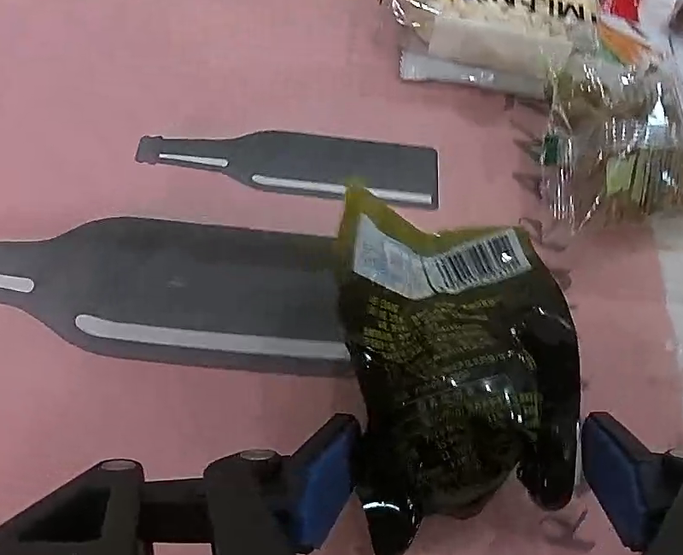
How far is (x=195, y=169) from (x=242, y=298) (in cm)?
4.7

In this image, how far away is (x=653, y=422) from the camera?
0.18 metres

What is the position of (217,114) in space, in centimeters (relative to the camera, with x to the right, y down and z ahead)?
(-4.4, -5.5, 21.0)

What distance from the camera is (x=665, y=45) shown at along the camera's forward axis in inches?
10.39

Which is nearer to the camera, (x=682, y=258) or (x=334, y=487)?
(x=334, y=487)

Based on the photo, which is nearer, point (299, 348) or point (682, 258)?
point (299, 348)

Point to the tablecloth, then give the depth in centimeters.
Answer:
(42, 48), 21.3 centimeters

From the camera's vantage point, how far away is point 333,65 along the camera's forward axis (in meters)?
0.23

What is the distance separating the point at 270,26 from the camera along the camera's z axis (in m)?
0.23

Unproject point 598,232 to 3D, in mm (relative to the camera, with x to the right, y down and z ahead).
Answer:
(90, -16, 211)

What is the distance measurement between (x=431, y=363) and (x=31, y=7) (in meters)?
0.21

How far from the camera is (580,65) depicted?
0.676 ft

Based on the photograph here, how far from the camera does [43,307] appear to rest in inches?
6.87

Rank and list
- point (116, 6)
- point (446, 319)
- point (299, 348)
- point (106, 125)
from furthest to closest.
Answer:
point (116, 6)
point (106, 125)
point (299, 348)
point (446, 319)

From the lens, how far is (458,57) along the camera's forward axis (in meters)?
0.22

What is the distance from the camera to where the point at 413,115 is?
0.726ft

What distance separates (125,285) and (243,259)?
0.04 meters

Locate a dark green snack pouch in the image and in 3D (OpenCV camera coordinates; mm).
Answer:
[460,355], at (26, 17, 139)

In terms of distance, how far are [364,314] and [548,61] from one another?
128mm
